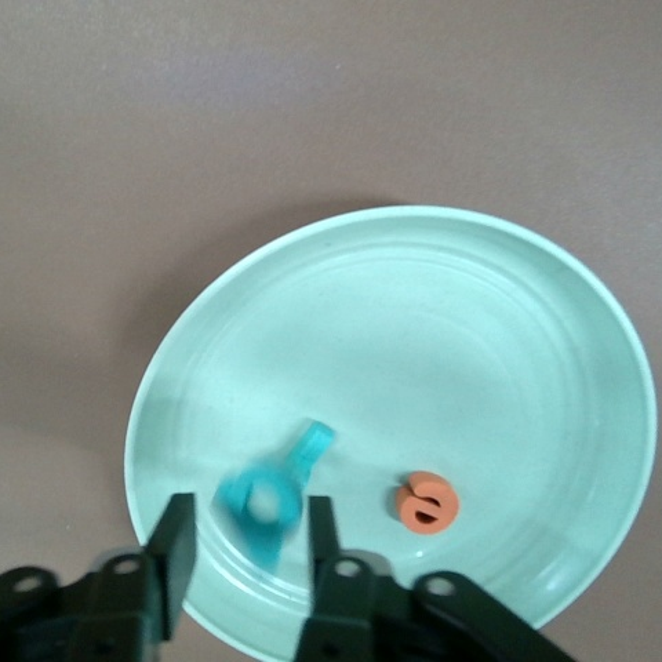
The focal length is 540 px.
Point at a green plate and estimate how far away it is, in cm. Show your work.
Pixel: (461, 352)
Edge pixels: (125, 461), (653, 391)
Apparent size = sqrt((653 - 125)^2 + (461 - 391)^2) = 533 px
Real size ≈ 19.4 cm
Depth = focal length * real size / apparent size = 540 * 19.4 / 533 = 19.7 cm
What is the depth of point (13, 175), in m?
0.19
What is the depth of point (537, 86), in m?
0.19
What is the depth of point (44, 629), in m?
0.10
